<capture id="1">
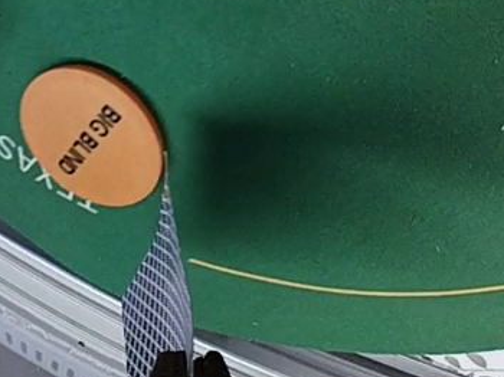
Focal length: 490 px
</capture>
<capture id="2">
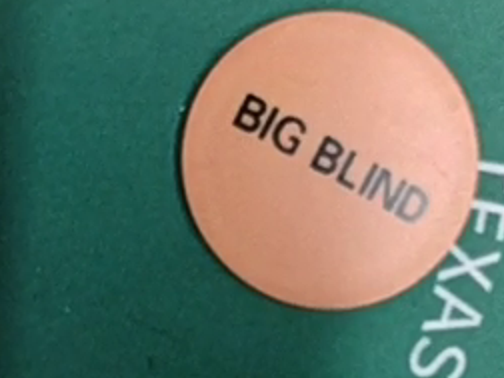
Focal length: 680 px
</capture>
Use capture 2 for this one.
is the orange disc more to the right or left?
right
